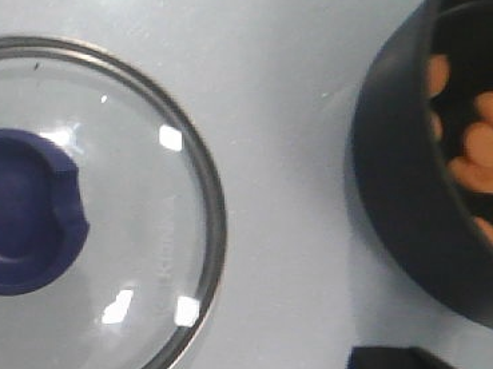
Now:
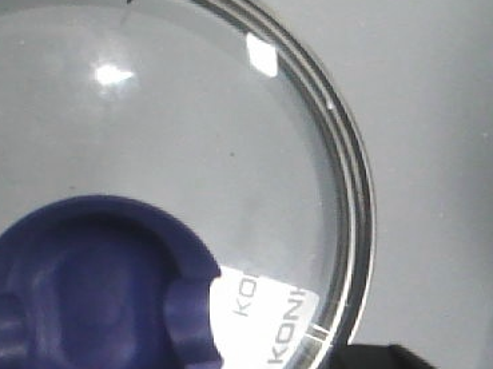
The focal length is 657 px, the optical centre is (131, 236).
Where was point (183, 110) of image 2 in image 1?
[81, 129]
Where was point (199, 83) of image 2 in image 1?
[88, 112]
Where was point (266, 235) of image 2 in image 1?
[152, 204]
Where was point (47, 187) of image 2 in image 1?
hidden
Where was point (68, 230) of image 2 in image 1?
out of view
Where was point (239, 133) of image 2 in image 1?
[120, 138]
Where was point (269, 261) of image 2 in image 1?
[158, 222]
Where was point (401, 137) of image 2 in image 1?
[230, 128]
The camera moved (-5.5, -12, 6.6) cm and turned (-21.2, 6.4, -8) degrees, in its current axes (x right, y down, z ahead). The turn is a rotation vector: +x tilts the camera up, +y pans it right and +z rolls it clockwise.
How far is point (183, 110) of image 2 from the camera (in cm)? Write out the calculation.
Match in image 1: (81, 129)
Lens distortion: small
Without the rotation = (81, 129) rotated by (21.2, -6.4, 8) degrees = (30, -167)
Parallax in y = -167 - 110 = -277 px
Pixels from centre = -167 - 236 = -403 px
Depth = (focal length · move down - pixels from centre · move ahead) / parallax = (657 · (-12) - (-403) · 6.6) / (-277) = (-7884 - (-2659.8)) / (-277) = -5224.2 / (-277) = 18.9 cm
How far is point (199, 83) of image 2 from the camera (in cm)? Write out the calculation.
Match in image 1: (88, 112)
Lens distortion: small
Without the rotation = (88, 112) rotated by (21.2, -6.4, 8) degrees = (40, -188)
Parallax in y = -188 - 83 = -271 px
Pixels from centre = -188 - 236 = -424 px
Depth = (focal length · move down - pixels from centre · move ahead) / parallax = (657 · (-12) - (-424) · 6.6) / (-271) = (-7884 - (-2798.4)) / (-271) = -5085.6 / (-271) = 18.8 cm
